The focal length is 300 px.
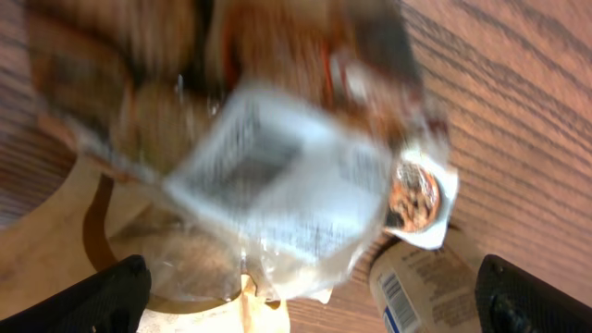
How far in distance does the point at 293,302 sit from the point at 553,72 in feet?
0.587

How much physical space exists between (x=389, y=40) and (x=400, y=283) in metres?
0.118

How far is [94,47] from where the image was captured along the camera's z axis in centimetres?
9.0

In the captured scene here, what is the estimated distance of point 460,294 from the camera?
13.6cm

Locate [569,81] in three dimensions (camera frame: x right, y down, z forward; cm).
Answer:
(11.9, -3.8, 13.0)

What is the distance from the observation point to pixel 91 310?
70 mm

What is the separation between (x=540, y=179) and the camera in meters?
0.164

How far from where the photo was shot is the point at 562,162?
15.9 centimetres

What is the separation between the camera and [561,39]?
4.64 inches

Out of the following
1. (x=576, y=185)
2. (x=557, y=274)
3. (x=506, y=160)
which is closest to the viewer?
(x=506, y=160)

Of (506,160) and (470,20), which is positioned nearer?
(470,20)

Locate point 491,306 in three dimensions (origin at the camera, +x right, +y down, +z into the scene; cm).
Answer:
(5.6, 4.0, 8.6)

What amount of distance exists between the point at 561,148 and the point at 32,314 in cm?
21.4

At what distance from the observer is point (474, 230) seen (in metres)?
0.180

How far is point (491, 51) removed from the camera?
0.115 meters

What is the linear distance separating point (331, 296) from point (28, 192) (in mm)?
165

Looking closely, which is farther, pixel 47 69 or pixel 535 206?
pixel 535 206

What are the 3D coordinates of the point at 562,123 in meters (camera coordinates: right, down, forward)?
(0.128, -0.021, 0.143)

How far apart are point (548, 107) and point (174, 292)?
7.11 inches

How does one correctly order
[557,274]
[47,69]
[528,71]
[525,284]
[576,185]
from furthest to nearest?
[557,274] → [576,185] → [528,71] → [47,69] → [525,284]

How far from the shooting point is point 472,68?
0.388 ft

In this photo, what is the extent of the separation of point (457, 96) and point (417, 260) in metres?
0.086

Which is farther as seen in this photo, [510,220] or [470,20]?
[510,220]
